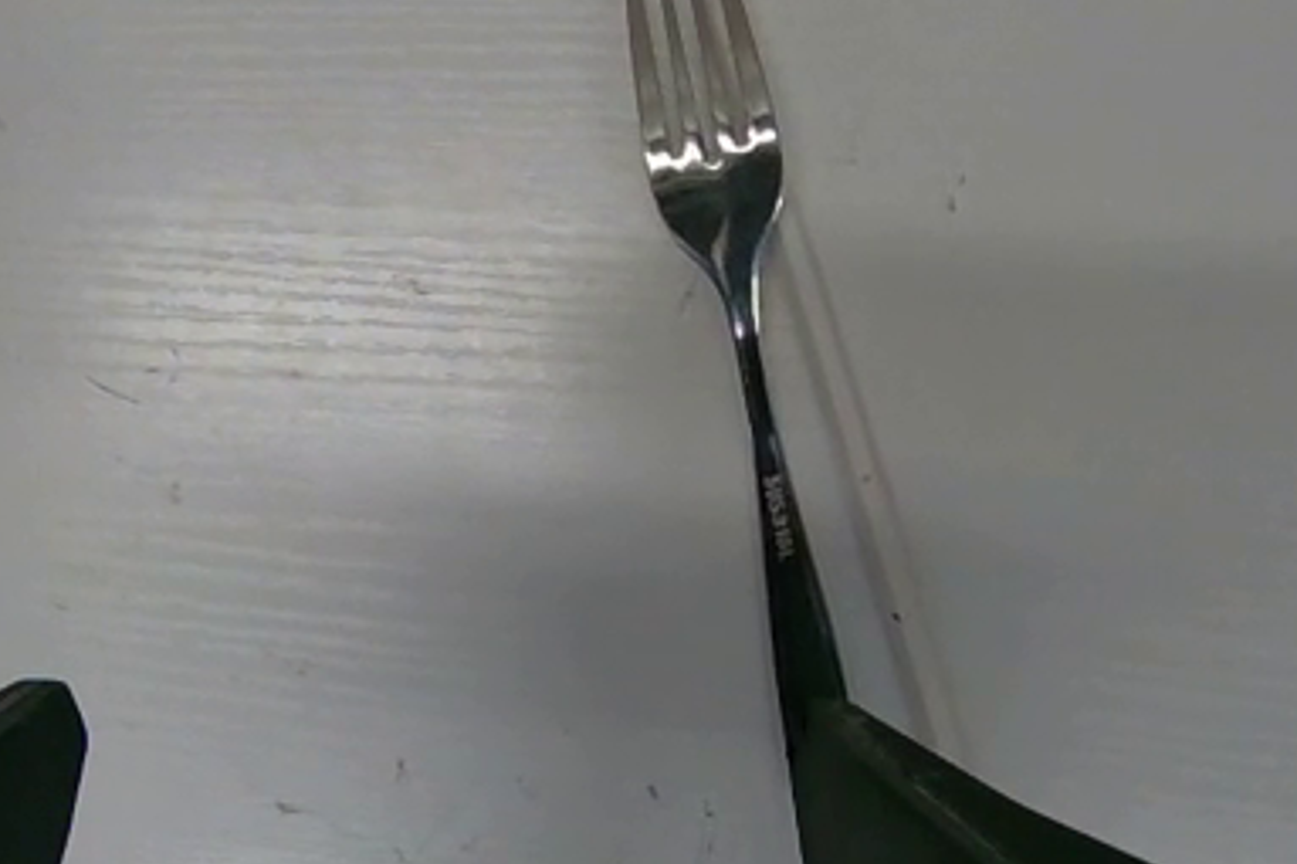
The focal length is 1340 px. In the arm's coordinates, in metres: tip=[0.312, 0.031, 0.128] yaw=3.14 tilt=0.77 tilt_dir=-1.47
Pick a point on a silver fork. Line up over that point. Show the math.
Silver fork: pixel (709, 133)
Going straight down, the gripper lands at: (512, 585)
Gap right in the image ≈ 0.036 m
Gap up in the image ≈ 0.086 m
Image right, in the arm's axes = (cos(yaw), sin(yaw)) = (cos(3.14), sin(3.14)) = (-1.000, 0.002)
Image up, in the arm's axes = (-sin(yaw), cos(yaw)) = (-0.002, -1.000)
Move = gap right × image right + gap up × image up = 0.036 × (-1.000, 0.002) + 0.086 × (-0.002, -1.000) = (-0.036, -0.086) m
Target = tip + move = (0.312, 0.031) + (-0.036, -0.086) = (0.276, -0.055) m
Distance to move = √((-0.036)² + (-0.086)²) = 0.093 m
Lined up before the move (within 0.02 m)? 0.093 ≥ 0.02, so no
